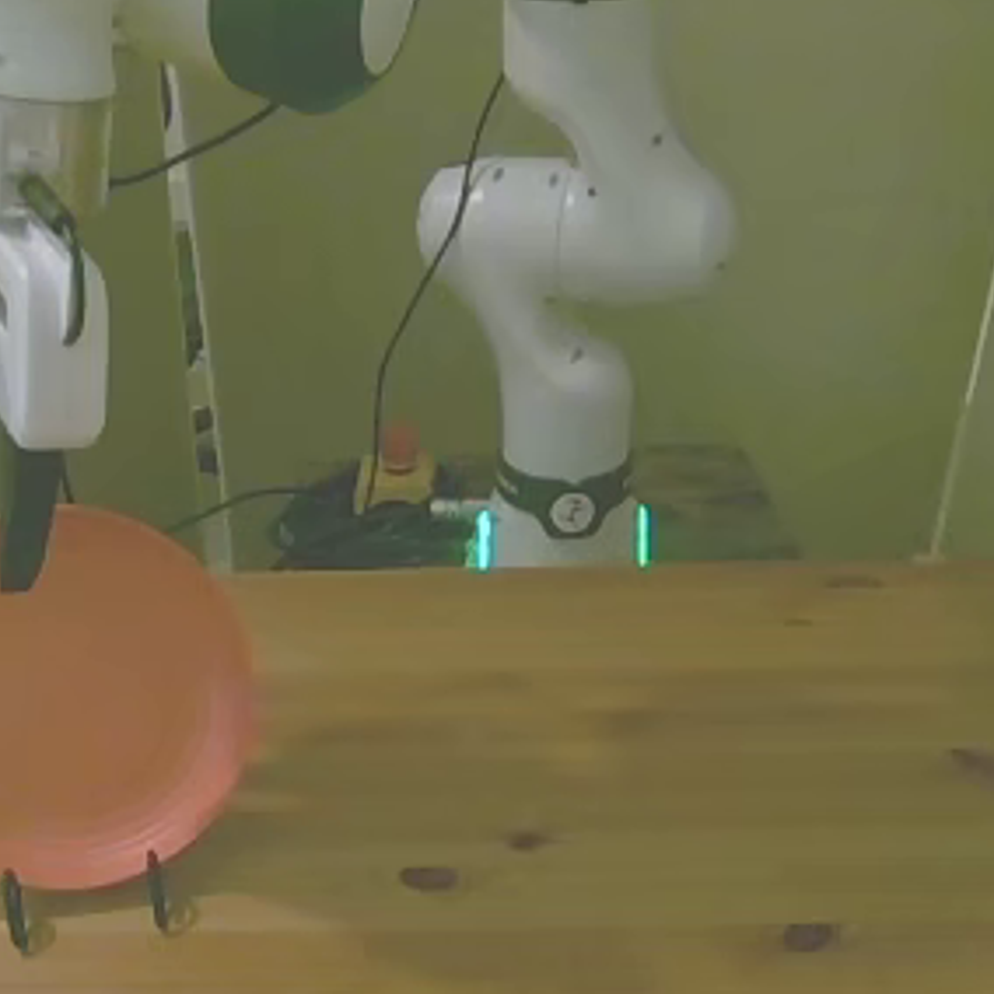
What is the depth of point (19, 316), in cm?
53.1
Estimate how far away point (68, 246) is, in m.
0.52
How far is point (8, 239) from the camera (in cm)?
53.9
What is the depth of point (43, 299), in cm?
52.6
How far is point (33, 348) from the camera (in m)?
0.53
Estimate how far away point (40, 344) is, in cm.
53.2
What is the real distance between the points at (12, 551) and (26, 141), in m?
0.18
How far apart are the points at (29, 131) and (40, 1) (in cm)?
4.7
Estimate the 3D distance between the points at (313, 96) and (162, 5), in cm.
7.1
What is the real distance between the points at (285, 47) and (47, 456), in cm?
19.7
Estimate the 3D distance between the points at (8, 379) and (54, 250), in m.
0.06
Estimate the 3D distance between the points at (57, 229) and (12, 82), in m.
0.06
